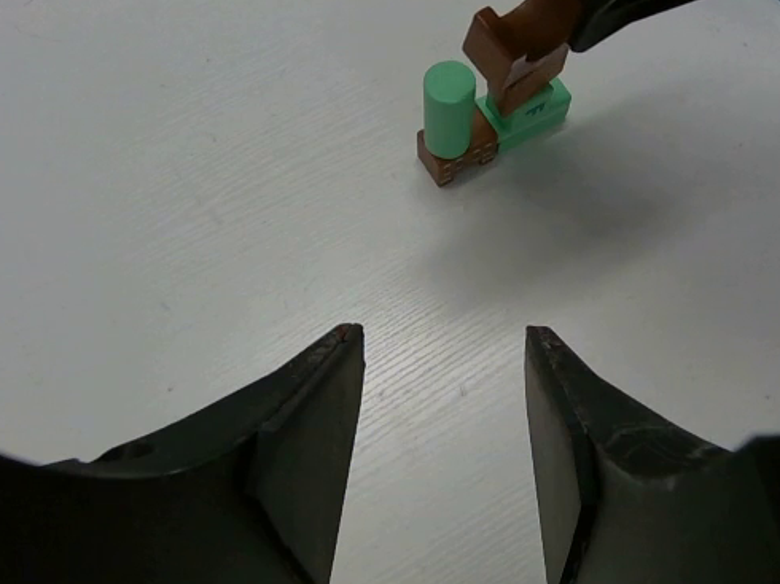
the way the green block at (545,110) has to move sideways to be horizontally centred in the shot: left.
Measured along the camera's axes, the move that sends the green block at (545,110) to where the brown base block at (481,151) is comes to 4 cm to the left, 3 cm down and 1 cm forward.
